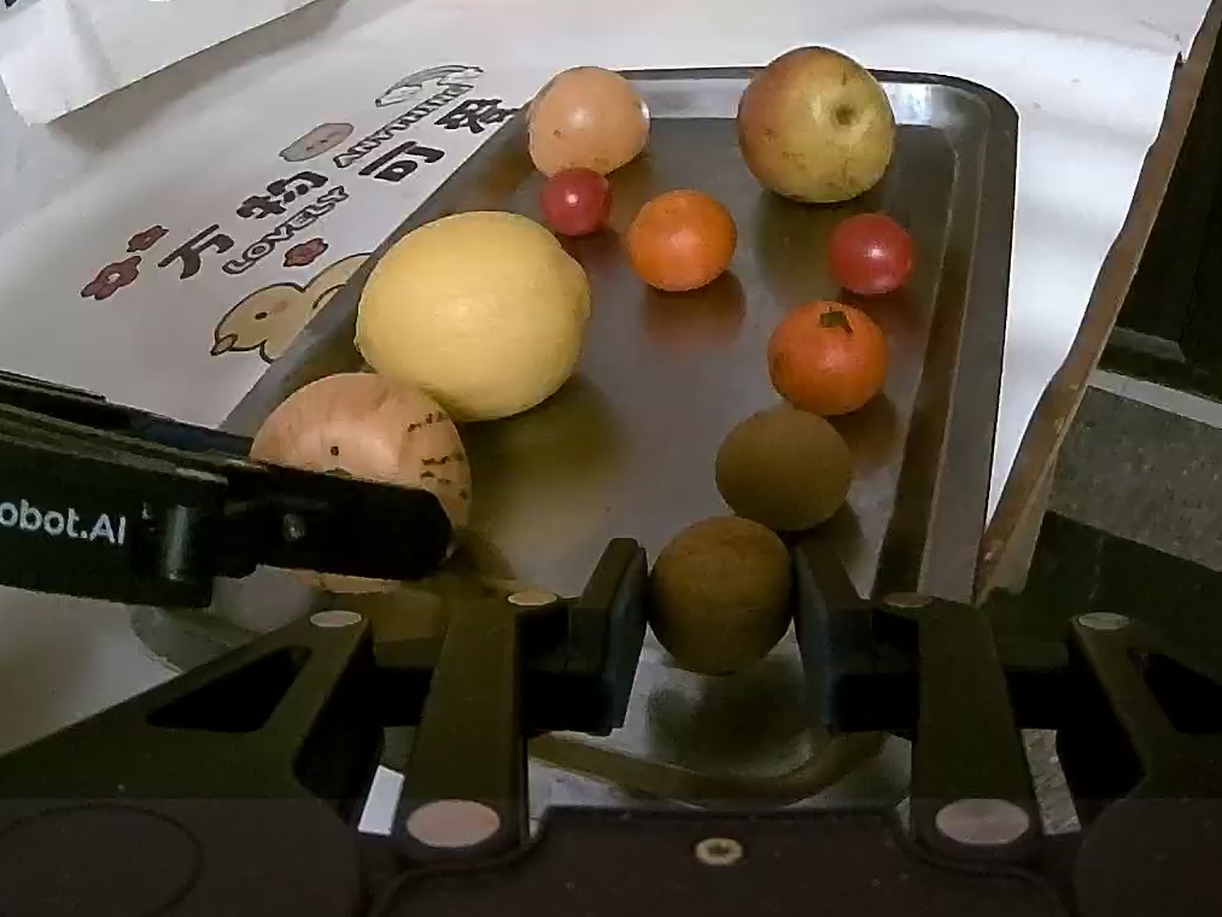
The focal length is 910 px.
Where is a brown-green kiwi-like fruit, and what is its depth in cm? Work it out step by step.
Position in the image: (785, 460)
Opposite edges: (720, 447), (848, 490)
Size in pixels = √((848 − 720)² + (490 − 447)²) = 135 px
Physical size ≈ 2.8 cm
Distance = focal length × physical size / size in pixels = 910 × 2.8 / 135 = 18.9 cm
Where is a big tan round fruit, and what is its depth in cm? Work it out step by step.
Position in the image: (813, 116)
Opposite edges: (737, 125), (894, 125)
Size in pixels = 894 − 737 = 157 px
Physical size ≈ 5.2 cm
Distance = focal length × physical size / size in pixels = 910 × 5.2 / 157 = 30.1 cm
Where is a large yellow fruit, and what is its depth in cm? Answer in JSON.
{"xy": [471, 307], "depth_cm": 21.2}
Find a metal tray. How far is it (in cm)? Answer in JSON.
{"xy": [619, 454], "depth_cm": 23.1}
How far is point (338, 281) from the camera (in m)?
0.314
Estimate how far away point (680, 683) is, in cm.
17.4
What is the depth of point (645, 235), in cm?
27.3
